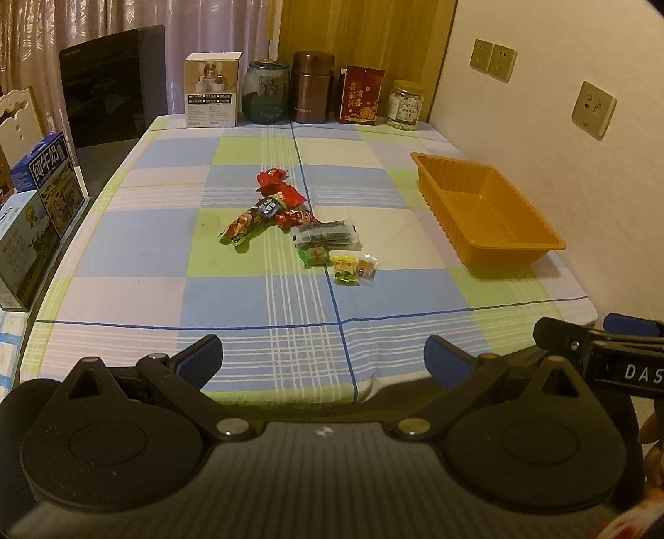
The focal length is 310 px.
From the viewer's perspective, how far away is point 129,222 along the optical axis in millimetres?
414

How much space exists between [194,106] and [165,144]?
0.425 feet

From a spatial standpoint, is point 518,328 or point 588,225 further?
point 588,225

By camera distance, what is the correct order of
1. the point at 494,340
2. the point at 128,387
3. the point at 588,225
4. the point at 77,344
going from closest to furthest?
the point at 128,387 → the point at 77,344 → the point at 494,340 → the point at 588,225

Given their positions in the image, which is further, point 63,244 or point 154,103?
point 154,103

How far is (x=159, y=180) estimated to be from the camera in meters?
0.503

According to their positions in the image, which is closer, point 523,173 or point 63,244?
point 523,173

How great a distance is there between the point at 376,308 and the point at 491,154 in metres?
0.572

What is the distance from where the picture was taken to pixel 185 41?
40.82 inches

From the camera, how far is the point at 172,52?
1.060 meters

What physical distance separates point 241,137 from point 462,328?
0.613 m

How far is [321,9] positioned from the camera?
62.6cm

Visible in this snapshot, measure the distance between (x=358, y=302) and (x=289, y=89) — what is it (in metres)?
0.642

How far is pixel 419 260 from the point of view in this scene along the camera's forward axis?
1.402 ft

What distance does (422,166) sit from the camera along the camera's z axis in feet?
1.670

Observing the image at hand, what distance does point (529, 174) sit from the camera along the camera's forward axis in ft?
1.799

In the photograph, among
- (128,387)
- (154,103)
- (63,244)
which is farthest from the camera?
(154,103)

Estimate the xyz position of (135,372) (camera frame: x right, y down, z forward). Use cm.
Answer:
(-5.9, 3.5, 8.1)

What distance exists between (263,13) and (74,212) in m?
0.953

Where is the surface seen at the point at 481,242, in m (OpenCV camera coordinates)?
(0.207, -0.026, 0.369)

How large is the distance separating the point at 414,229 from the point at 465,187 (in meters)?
0.212

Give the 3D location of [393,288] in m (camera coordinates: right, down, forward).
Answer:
(0.089, 0.032, 0.384)

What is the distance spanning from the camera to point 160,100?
0.872m
